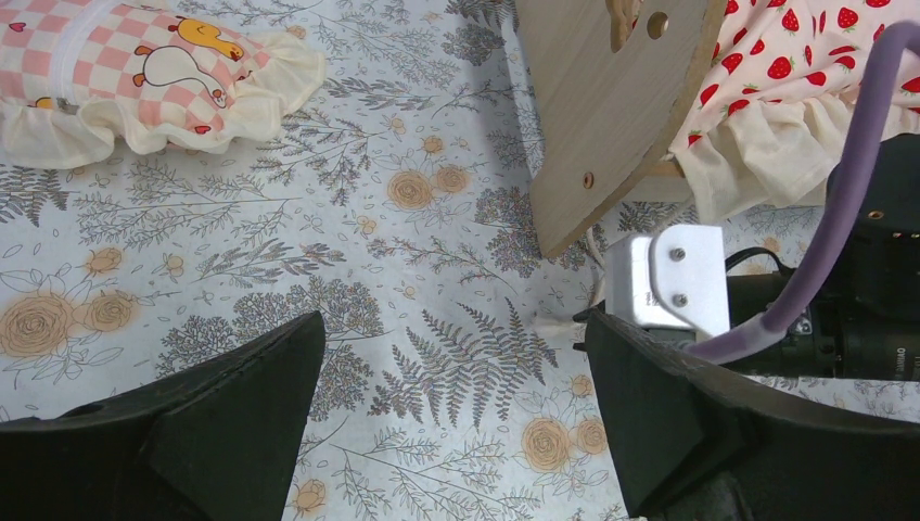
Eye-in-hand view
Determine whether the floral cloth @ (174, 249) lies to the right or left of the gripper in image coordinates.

left

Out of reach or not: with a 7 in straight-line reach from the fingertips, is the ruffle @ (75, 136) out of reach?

yep

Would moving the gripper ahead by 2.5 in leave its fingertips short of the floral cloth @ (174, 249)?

yep

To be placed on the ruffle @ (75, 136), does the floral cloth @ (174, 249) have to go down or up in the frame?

up

